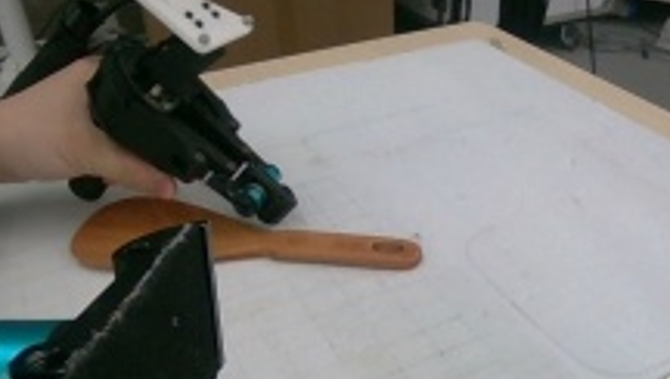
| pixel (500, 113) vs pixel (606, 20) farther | Pixel (606, 20) |
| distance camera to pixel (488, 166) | 508 millimetres |
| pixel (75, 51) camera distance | 450 millimetres |
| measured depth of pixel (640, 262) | 395 millimetres |
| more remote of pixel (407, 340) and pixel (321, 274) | Pixel (321, 274) |
